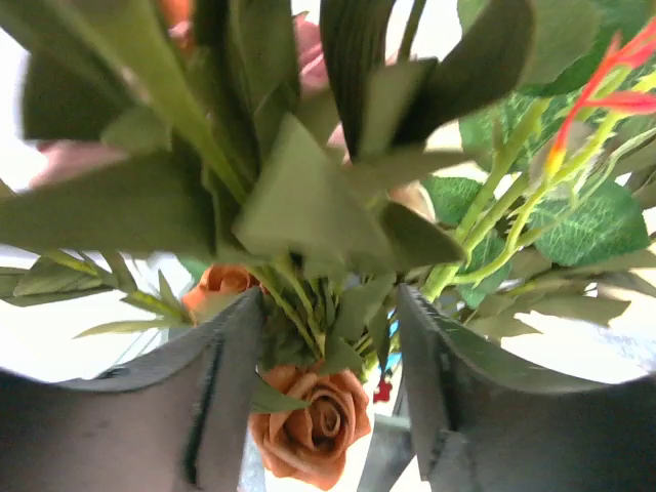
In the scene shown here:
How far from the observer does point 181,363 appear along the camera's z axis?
8.0 centimetres

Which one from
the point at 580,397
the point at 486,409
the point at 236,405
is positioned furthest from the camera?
the point at 236,405

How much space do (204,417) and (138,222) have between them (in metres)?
0.04

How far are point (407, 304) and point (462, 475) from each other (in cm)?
5.8

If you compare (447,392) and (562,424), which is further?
(447,392)

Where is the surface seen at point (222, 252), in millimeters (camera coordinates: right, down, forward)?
(-27, 1, 98)

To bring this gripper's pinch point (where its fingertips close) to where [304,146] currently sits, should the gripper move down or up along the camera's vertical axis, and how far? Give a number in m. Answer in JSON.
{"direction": "up", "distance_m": 0.041}

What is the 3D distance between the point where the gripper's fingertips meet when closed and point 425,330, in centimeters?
5.3

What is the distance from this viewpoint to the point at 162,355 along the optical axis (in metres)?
0.09

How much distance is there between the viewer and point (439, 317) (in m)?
0.11

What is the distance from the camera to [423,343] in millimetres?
104

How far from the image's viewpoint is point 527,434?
5.2 centimetres

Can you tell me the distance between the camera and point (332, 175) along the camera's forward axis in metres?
0.09

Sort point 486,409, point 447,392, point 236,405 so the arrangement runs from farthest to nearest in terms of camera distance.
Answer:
point 236,405 > point 447,392 > point 486,409

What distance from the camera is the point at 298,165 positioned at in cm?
9.0

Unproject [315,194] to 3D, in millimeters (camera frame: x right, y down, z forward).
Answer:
(-4, -12, 91)

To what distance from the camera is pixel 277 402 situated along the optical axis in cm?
14.4

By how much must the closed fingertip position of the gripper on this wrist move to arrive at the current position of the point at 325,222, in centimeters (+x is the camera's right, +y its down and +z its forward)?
(0.0, -2.4, -5.5)

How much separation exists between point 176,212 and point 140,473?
0.180ft

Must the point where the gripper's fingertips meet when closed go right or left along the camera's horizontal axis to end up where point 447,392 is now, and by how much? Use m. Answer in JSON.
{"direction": "right", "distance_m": 0.026}

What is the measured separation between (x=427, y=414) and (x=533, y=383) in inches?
1.71

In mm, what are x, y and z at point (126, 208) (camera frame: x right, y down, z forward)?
(-45, -9, 87)

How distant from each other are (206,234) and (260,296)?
53 mm

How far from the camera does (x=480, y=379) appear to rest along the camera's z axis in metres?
0.07

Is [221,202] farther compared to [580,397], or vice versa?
[221,202]

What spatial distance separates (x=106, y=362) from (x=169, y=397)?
508mm

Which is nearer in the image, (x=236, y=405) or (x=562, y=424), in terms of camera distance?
(x=562, y=424)
